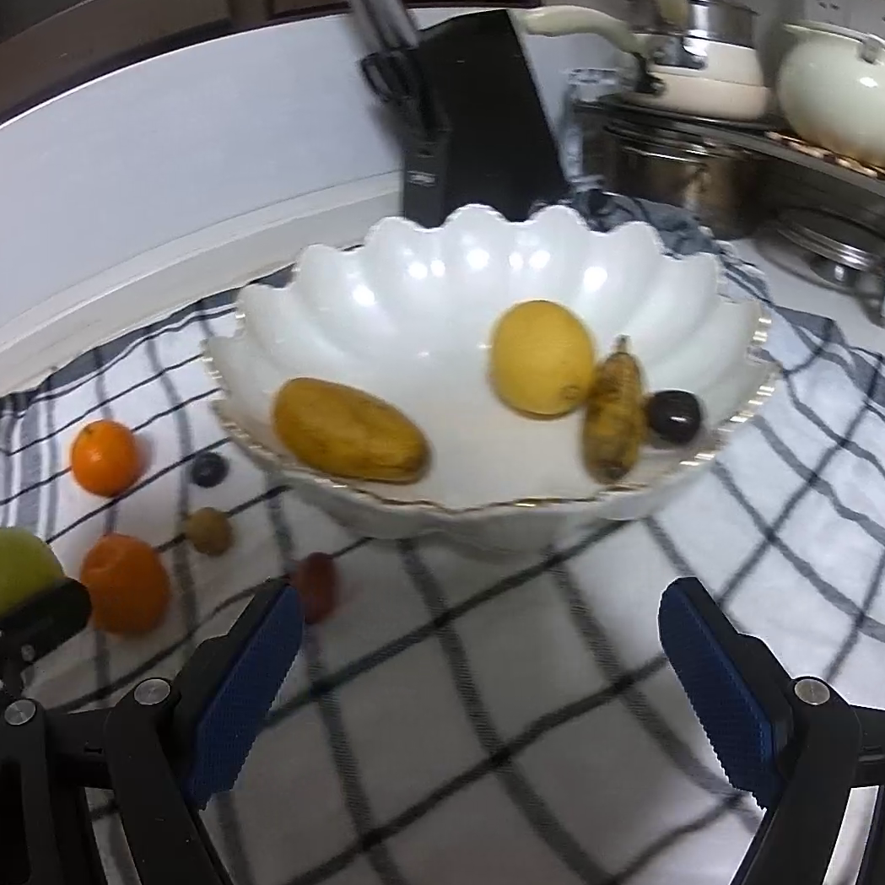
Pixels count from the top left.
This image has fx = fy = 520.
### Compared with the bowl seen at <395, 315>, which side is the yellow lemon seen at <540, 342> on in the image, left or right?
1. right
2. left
1

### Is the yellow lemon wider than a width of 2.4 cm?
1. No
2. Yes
2

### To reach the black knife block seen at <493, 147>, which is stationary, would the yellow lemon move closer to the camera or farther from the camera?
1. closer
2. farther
2

